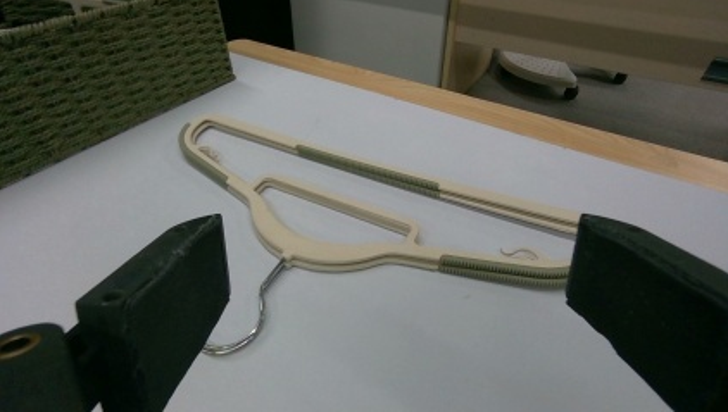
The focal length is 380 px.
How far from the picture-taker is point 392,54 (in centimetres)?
158.1

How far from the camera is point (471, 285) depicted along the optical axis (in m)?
0.260

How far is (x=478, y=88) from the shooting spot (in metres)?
1.803

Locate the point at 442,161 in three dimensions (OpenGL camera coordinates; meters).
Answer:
(0.077, 0.044, -0.367)

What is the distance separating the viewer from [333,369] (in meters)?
0.218

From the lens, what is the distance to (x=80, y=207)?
12.89 inches

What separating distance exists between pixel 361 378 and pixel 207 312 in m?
0.156

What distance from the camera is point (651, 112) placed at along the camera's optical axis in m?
1.595

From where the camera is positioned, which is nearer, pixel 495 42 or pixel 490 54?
pixel 495 42

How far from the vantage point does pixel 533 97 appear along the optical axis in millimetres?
1724

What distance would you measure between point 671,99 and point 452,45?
1083 millimetres

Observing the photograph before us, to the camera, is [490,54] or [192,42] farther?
[490,54]

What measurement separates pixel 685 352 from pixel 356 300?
201mm

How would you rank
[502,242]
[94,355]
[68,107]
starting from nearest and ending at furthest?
[94,355] < [502,242] < [68,107]

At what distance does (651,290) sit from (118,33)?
47.7 cm

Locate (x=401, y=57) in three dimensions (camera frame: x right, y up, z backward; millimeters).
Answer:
(156, 622, -1567)

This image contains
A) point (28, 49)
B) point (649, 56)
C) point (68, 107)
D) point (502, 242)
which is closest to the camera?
point (502, 242)

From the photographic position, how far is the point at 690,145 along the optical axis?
140.8 centimetres

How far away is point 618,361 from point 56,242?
0.408m

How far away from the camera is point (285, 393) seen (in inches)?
8.24

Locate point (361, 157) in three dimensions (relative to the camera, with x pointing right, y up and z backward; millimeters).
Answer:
(-2, 47, -364)

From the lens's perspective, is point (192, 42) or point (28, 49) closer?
point (28, 49)

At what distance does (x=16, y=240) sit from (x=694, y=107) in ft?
7.251
